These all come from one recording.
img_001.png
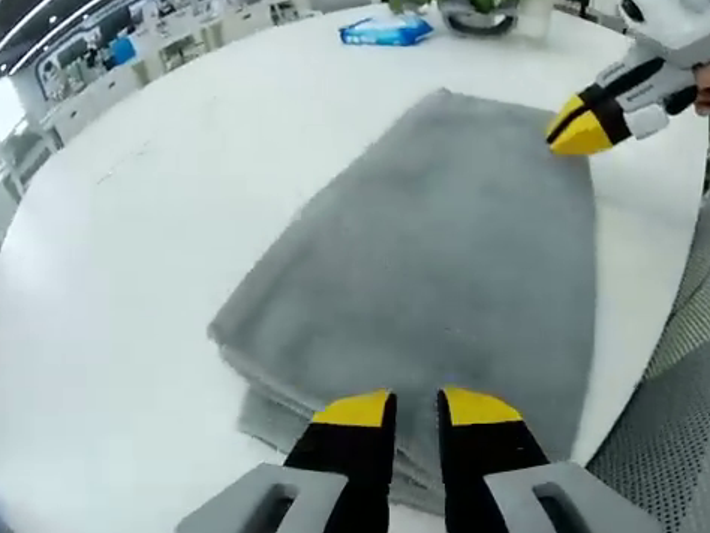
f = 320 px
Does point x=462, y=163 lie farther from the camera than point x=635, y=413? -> Yes
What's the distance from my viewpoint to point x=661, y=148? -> 23.8 centimeters
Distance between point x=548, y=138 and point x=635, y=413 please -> 21.2 centimeters
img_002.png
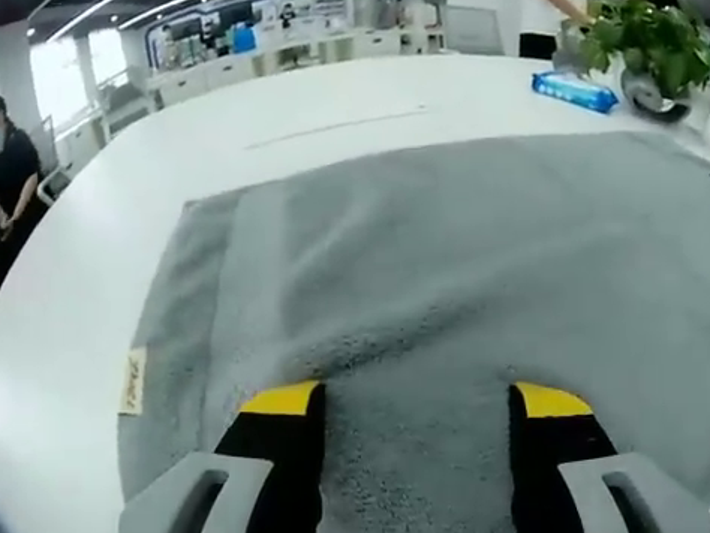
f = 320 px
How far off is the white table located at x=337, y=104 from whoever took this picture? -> 43.3 centimeters
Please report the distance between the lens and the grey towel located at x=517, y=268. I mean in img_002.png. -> 15.7 centimeters
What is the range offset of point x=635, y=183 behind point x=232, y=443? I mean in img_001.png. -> 6.3 centimeters
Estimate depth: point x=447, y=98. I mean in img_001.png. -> 28.4 centimeters
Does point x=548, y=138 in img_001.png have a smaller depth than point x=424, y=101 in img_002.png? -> Yes
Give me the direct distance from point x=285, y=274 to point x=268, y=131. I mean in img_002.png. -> 27.9 centimeters
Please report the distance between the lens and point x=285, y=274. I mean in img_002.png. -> 17.7 centimeters
